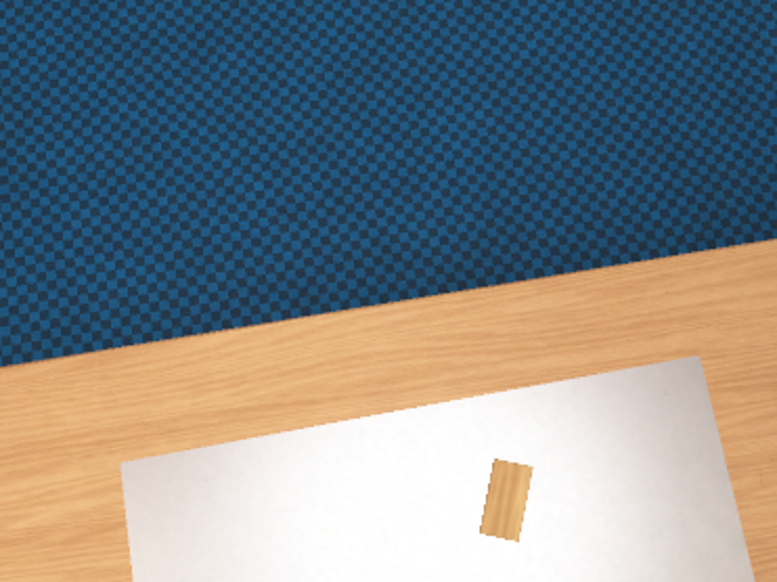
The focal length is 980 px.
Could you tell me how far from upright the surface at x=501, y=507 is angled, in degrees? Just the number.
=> 90
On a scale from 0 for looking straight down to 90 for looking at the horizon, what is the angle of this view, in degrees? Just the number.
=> 13
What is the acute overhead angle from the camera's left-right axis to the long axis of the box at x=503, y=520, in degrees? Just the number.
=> 77
